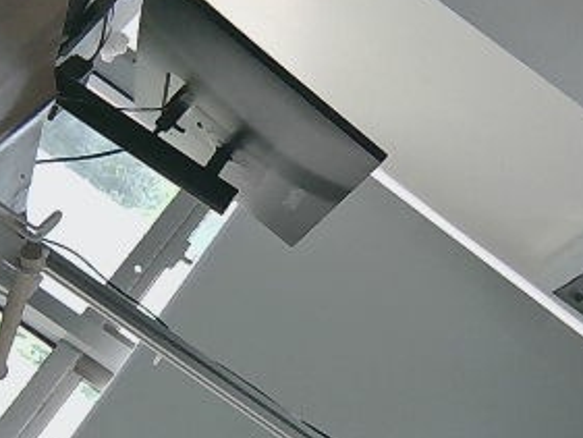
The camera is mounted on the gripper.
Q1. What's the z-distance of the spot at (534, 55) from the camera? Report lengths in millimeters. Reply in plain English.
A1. The spot at (534, 55) has a depth from the camera of 2369 mm.

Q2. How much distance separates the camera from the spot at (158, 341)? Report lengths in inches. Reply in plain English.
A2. The spot at (158, 341) sits 54.1 in from the camera.

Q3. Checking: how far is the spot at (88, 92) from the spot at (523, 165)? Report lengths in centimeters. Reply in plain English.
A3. The direct distance between the spot at (88, 92) and the spot at (523, 165) works out to 163.2 cm.

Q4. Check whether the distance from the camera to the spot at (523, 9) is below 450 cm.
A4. Yep.

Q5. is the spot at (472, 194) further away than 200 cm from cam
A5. Yep.

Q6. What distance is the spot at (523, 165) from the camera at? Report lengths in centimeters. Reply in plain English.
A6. The spot at (523, 165) is at a depth of 261.0 cm.

